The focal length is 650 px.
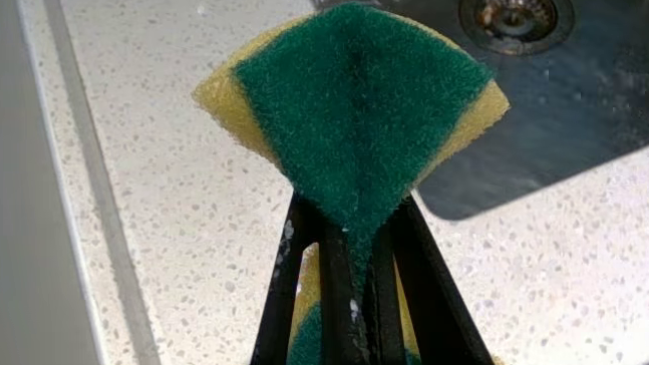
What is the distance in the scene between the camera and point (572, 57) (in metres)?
0.67

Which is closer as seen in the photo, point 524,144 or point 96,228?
point 96,228

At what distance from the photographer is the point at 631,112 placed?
0.63 m

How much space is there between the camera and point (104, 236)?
1.003 ft

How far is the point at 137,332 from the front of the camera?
0.30 meters

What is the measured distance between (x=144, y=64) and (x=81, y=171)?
4.42 inches

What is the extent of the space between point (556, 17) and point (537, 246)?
1.457ft

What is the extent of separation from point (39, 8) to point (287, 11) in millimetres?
149

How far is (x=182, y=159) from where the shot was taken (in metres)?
0.37

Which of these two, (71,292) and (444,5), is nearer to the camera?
(71,292)

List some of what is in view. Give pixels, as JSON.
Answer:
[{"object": "soft sponge", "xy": [357, 102]}]

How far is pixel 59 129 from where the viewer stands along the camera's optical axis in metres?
0.34

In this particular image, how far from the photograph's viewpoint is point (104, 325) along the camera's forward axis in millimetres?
287

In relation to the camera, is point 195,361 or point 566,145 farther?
point 566,145

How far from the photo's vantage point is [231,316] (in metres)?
0.32

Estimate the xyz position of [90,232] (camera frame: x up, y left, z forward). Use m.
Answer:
(-0.024, 0.111, 0.304)

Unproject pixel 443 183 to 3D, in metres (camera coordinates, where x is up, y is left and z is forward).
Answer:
(-0.001, -0.109, 0.611)

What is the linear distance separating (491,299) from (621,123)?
0.39 m
